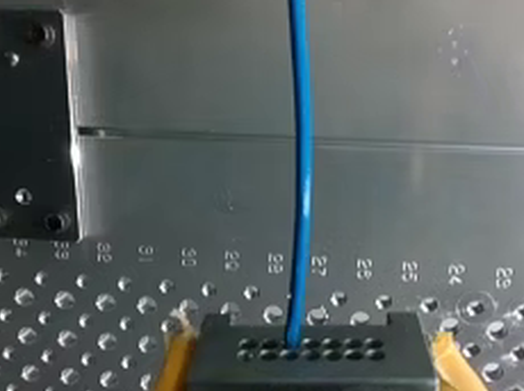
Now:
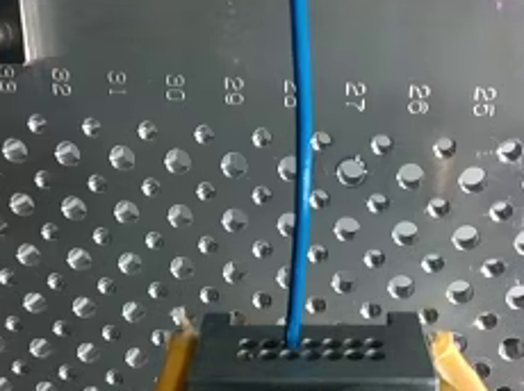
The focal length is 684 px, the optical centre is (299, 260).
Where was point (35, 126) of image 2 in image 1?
[81, 282]
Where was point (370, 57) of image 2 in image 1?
[328, 240]
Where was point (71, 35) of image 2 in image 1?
[113, 220]
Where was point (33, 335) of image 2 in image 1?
out of view
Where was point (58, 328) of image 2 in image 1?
out of view
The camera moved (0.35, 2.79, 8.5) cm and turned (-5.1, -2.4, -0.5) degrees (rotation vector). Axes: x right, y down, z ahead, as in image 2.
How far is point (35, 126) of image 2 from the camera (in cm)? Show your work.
Match in image 1: (81, 282)
Lens distortion: small
With the camera's turn undone = (81, 282) rotated by (5.1, 2.4, 0.5) degrees = (112, 219)
Disparity in y = 219 − 126 = 93 px
Pixels from centre = 219 − 260 = -41 px
Depth = (focal length × move down − pixels from centre × move ahead) / disparity = (684 × 2.79 − (-41) × 8.5) / 93 = (1908.36 − (-348.5)) / 93 = 2256.86 / 93 = 24.3 cm
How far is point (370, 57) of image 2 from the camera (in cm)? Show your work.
Match in image 1: (328, 240)
Lens distortion: small
With the camera's turn undone = (328, 240) rotated by (5.1, 2.4, 0.5) degrees = (358, 179)
Disparity in y = 179 − 57 = 122 px
Pixels from centre = 179 − 260 = -81 px
Depth = (focal length × move down − pixels from centre × move ahead) / disparity = (684 × 2.79 − (-81) × 8.5) / 122 = (1908.36 − (-688.5)) / 122 = 2596.86 / 122 = 21.3 cm
